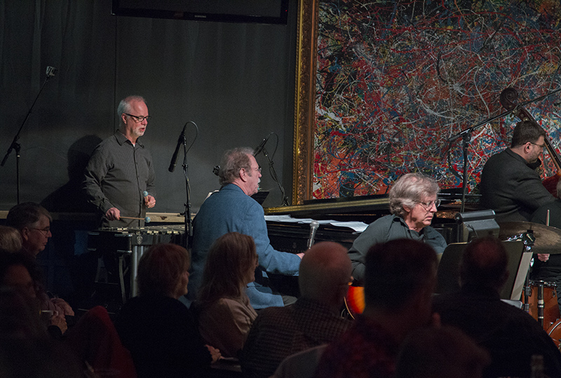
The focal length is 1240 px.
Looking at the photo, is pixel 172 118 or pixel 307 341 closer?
pixel 307 341

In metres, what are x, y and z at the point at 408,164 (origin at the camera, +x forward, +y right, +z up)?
(11.91, 1.23, 0.24)

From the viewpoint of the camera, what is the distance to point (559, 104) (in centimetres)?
1204

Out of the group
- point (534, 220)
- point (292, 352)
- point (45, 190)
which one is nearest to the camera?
point (292, 352)

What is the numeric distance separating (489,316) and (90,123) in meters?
7.95

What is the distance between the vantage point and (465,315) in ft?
13.7

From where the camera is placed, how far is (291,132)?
11992 millimetres

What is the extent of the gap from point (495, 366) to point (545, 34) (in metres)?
8.45

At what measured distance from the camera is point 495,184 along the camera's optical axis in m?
10.5

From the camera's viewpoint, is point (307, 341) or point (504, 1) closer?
point (307, 341)

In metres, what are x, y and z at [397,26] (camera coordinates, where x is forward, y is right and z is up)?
(11.84, 1.11, 1.55)

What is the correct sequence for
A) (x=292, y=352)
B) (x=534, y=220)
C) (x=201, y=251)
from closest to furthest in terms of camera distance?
1. (x=292, y=352)
2. (x=201, y=251)
3. (x=534, y=220)

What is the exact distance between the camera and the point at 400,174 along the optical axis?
39.1ft

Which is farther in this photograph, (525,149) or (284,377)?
(525,149)

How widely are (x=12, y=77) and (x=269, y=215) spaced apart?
3374 mm

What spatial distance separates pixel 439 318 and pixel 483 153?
27.6 feet

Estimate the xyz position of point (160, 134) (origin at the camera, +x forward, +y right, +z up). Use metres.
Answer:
(11.80, -1.14, 0.52)

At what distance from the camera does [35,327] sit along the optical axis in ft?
9.05

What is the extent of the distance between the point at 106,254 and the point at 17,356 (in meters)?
7.15

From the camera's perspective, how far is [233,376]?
170 inches

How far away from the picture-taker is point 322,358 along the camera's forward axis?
304cm

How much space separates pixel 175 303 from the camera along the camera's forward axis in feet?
15.2

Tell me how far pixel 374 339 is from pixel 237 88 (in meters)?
9.05
